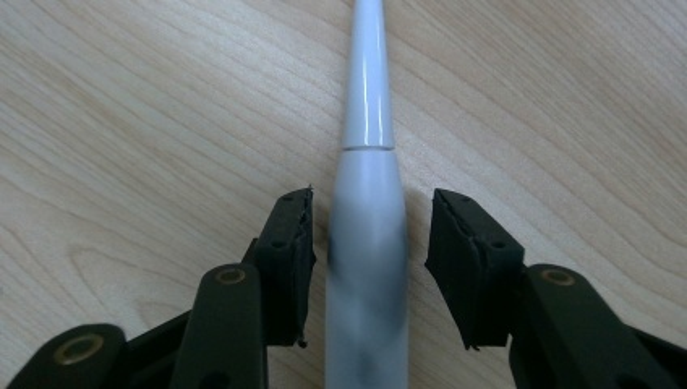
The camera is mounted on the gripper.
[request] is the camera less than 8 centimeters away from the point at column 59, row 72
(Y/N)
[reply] N
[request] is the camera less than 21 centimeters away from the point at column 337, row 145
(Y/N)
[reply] Y
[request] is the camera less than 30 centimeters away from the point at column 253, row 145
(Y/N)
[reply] Y
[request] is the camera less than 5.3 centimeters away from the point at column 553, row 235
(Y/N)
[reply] N
